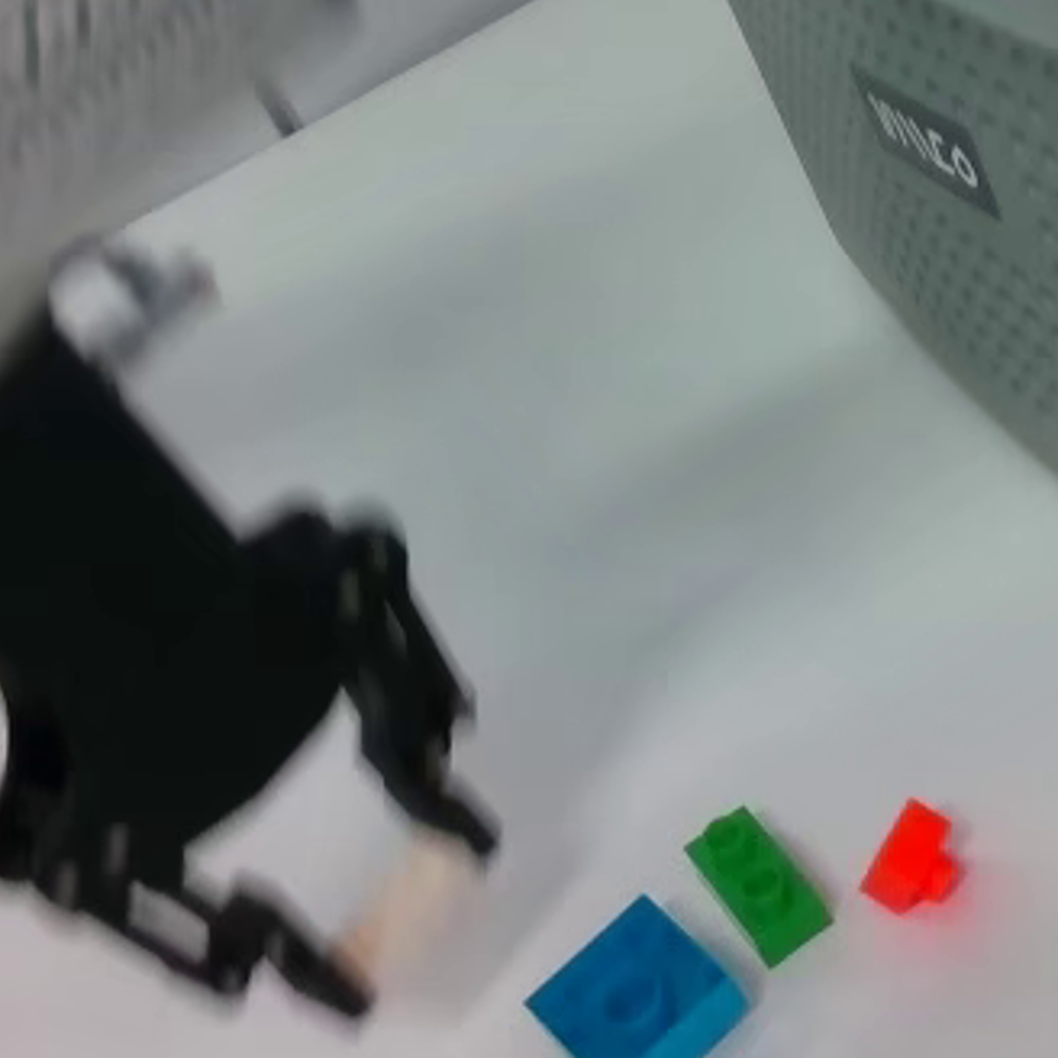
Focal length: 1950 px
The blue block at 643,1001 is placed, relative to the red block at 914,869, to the left in this shot.
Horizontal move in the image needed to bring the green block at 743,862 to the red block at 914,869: right.
